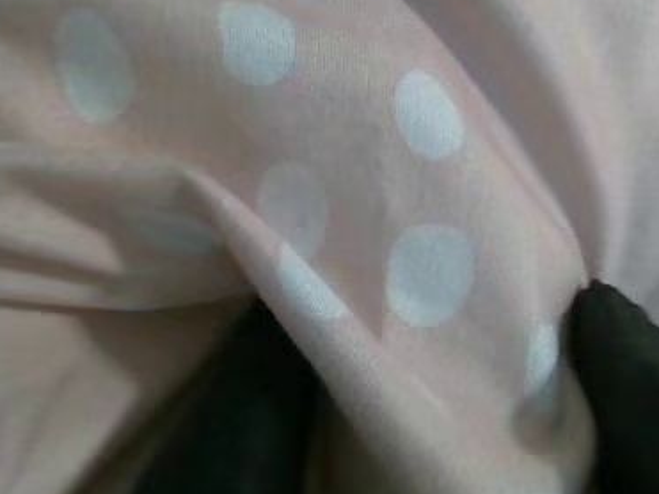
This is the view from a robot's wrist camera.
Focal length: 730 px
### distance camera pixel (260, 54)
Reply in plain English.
The depth is 7.9 cm.

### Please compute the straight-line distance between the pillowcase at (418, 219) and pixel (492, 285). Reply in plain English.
It's about 1.2 cm.

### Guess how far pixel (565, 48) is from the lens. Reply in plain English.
About 9.1 cm.

